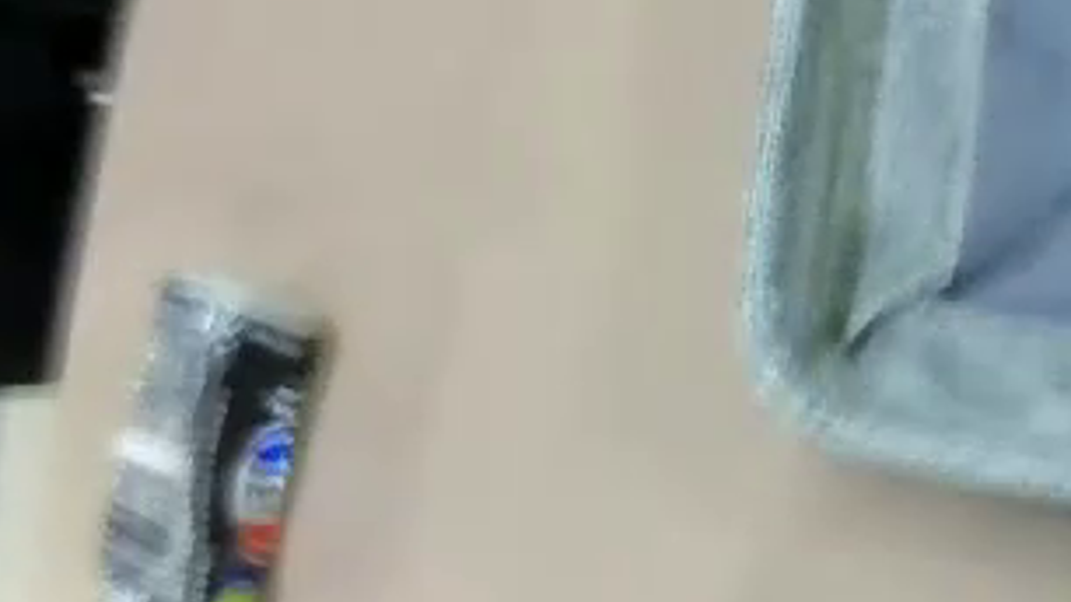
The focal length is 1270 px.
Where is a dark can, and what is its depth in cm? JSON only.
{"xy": [208, 439], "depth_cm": 35.8}
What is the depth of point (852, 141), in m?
0.297
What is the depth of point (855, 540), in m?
0.326
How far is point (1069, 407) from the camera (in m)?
0.293
